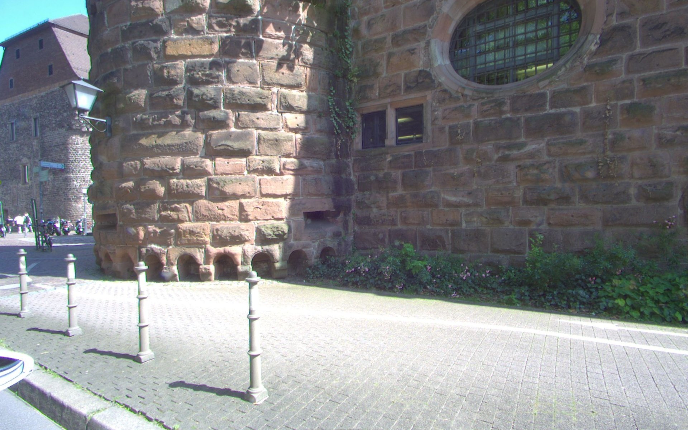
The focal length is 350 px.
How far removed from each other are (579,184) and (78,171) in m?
42.2

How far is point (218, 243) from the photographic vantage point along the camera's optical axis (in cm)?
677

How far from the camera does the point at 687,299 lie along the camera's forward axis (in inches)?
167

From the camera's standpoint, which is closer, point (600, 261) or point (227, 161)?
point (600, 261)

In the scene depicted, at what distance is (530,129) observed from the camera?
245 inches

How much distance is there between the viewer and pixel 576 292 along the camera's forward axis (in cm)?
515

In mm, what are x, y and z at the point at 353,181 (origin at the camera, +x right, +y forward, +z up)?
(214, 8070, 886)

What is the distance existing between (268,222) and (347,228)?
1874 mm

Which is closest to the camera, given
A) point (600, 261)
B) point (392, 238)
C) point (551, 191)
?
point (600, 261)

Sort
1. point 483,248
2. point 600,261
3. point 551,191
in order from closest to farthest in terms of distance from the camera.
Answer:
point 600,261 < point 551,191 < point 483,248

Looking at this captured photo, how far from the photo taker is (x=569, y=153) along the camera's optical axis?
5.93 meters

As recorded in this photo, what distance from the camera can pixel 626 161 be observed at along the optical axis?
18.2ft

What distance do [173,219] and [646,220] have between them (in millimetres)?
8052

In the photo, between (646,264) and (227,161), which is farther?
(227,161)

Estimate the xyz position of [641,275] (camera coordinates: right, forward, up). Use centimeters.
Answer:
(435, 515, -75)

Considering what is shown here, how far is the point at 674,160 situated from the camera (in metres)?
5.28

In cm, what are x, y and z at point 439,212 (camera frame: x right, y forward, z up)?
(192, 712, 18)

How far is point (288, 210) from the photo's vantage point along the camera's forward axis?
711 cm

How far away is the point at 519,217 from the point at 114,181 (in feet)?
26.1

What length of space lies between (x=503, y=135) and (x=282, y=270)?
16.1 ft

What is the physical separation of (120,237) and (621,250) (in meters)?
8.73

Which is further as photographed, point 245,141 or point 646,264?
point 245,141

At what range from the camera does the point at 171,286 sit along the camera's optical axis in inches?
255
